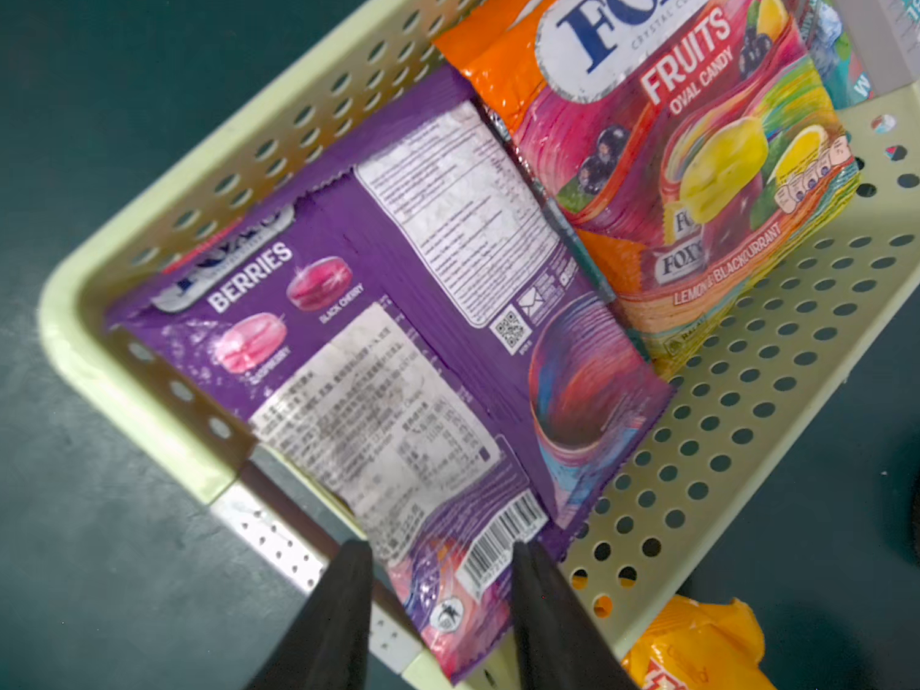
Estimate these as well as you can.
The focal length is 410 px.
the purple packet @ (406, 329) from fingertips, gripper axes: 10 millimetres to the left, 27 millimetres up and 61 millimetres forward
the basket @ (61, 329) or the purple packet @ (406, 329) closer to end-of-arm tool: the purple packet
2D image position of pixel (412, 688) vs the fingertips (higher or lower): lower
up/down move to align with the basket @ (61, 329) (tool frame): 42 millimetres up
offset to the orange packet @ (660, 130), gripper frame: 86 millimetres to the right, 82 millimetres up and 114 millimetres forward
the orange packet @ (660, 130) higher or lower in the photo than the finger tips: higher
